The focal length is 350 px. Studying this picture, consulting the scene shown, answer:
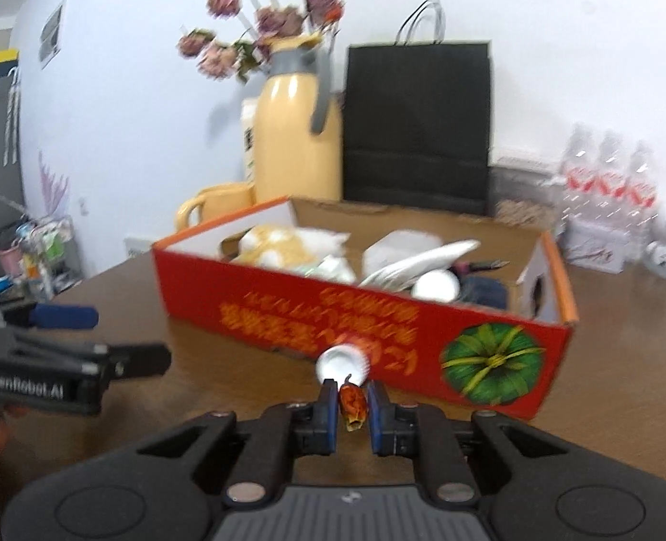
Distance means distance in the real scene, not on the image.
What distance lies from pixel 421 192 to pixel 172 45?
87.6cm

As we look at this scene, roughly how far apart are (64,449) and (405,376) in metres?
0.229

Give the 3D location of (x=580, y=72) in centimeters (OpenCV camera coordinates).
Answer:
(42.8, -37.0, 44.7)

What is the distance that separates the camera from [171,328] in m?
0.296

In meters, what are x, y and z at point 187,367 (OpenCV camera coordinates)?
(-0.109, 0.070, 0.243)

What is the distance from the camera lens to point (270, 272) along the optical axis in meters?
0.228

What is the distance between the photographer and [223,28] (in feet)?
2.432

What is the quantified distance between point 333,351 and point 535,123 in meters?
0.572

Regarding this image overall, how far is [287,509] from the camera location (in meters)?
0.048

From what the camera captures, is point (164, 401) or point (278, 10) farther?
point (278, 10)

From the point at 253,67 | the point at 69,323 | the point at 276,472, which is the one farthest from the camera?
the point at 253,67

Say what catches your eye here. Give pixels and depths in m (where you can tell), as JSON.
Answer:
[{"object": "yellow plush toy", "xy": [275, 246], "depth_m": 0.326}, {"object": "wooden table", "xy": [639, 366], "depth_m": 0.217}, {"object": "small orange wrapped candy", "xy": [353, 404]}, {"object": "white bottle cap", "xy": [343, 364], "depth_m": 0.219}, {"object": "red cardboard box", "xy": [304, 313], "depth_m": 0.229}]

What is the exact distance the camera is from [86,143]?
1.185 meters

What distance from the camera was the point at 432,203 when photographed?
1.825 feet

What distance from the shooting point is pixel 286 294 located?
0.752 ft

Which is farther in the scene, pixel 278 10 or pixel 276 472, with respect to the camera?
pixel 278 10

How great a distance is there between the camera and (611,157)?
45.6 centimetres

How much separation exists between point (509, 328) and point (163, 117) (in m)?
1.101
